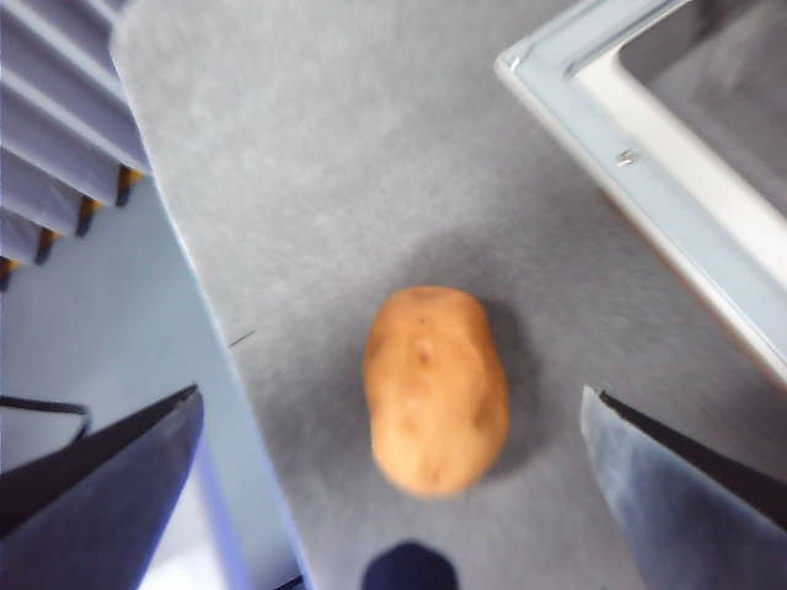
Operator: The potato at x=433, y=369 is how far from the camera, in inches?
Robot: Looks like 8.6 in.
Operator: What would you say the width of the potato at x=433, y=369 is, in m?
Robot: It measures about 0.059 m.
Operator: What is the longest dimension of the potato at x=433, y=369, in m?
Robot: Roughly 0.085 m at its longest.
